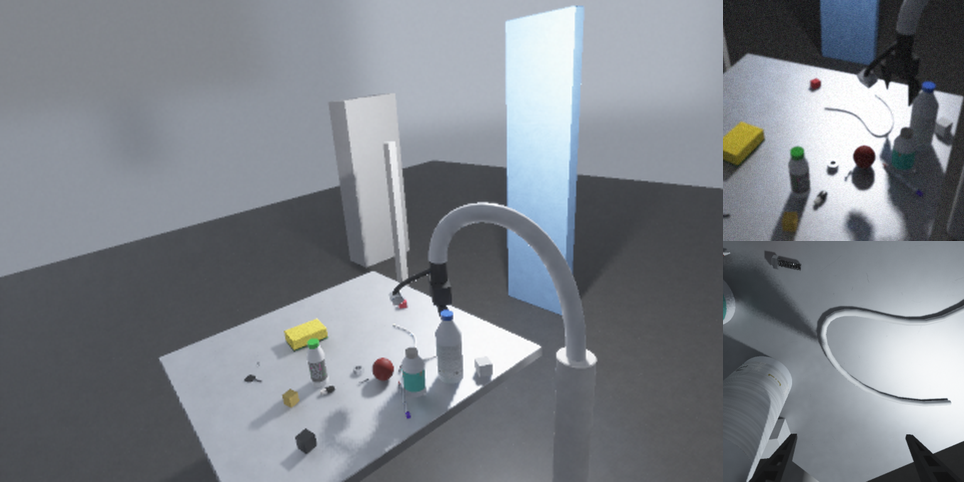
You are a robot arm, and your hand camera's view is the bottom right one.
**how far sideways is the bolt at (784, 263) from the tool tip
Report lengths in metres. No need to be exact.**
Left 0.06 m

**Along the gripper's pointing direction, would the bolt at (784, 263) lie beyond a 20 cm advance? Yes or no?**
No

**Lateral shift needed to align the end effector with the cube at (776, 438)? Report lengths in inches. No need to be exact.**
Left 3 in

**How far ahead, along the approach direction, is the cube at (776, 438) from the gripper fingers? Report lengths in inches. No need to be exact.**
2 in

